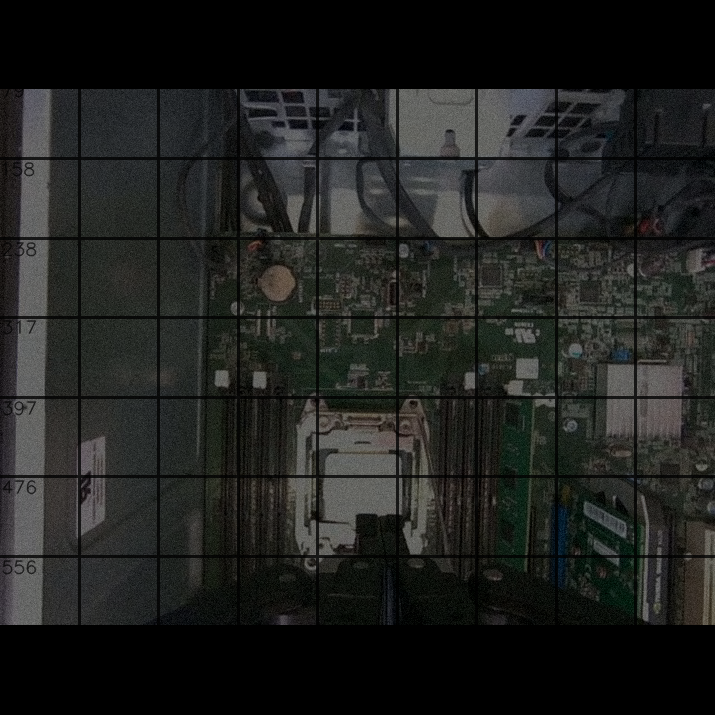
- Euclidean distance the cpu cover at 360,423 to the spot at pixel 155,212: 146 mm
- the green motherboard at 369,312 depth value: 255 mm
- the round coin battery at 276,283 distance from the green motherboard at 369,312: 55 mm
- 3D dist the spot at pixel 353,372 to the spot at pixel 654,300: 181 mm
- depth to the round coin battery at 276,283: 248 mm
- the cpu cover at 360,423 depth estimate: 250 mm
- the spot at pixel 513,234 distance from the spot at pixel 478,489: 146 mm
